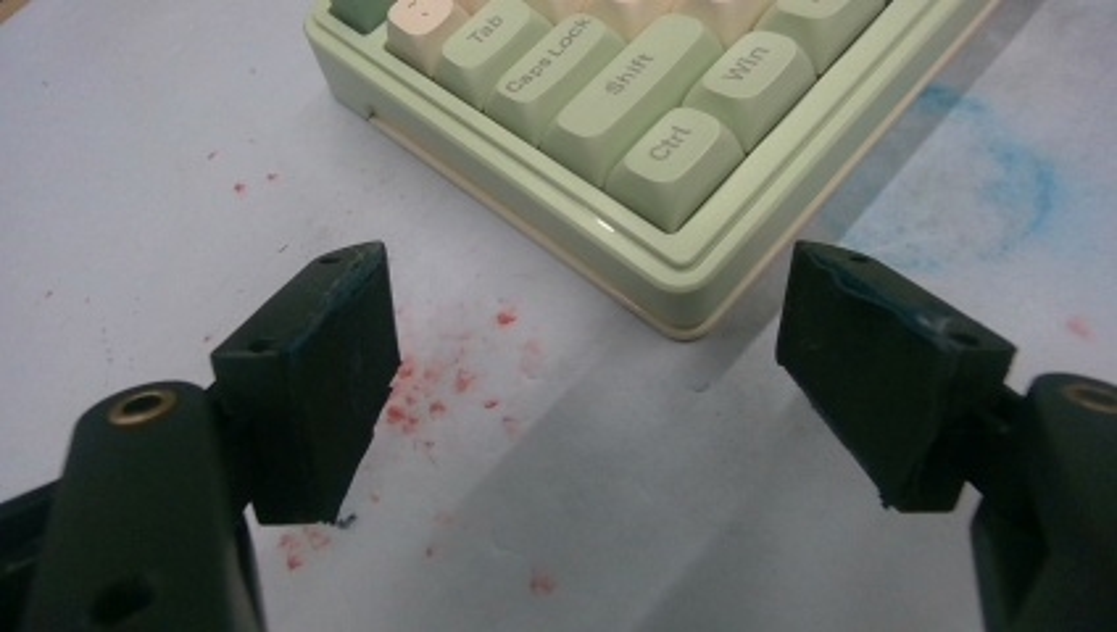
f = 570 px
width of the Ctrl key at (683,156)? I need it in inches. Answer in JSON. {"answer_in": 0.9}
